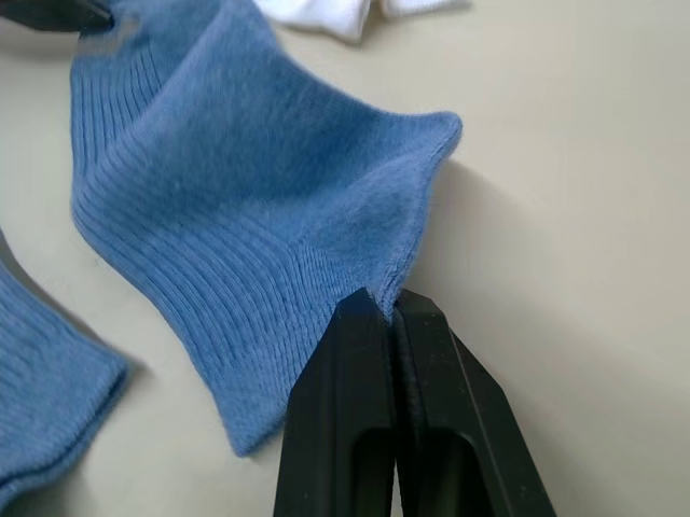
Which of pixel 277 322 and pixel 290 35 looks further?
pixel 290 35

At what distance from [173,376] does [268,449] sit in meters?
0.03

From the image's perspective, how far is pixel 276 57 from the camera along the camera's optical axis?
113mm

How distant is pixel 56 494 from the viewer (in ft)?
0.32

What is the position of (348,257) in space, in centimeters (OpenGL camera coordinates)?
(0.1, 0.0, -10.6)

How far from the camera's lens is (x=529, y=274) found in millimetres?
114

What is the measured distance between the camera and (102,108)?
6.00 inches

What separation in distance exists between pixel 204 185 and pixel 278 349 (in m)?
0.05

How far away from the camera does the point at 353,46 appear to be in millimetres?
157

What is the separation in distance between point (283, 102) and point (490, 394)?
0.301 ft

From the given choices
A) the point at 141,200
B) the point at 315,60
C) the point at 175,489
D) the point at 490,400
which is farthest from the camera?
the point at 315,60

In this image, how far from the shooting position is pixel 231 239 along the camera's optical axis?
118 millimetres

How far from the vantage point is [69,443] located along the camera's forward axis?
9.9cm

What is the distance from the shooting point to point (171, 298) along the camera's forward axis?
4.44 inches

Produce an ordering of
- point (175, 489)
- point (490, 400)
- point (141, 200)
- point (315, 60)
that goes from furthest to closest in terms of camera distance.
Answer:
point (315, 60) > point (141, 200) > point (175, 489) > point (490, 400)

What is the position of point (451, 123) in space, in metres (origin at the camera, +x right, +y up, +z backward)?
(0.028, 0.036, -0.113)

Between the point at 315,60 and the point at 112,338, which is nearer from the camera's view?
the point at 112,338

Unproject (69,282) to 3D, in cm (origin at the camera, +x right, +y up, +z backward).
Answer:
(-8.0, -0.8, -12.1)

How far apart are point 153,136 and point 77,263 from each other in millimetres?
45

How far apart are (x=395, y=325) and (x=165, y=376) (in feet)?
0.21

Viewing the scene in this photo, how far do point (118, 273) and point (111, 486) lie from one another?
5.5 centimetres

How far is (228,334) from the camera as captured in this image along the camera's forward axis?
0.11 m

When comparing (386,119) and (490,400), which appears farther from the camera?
(386,119)
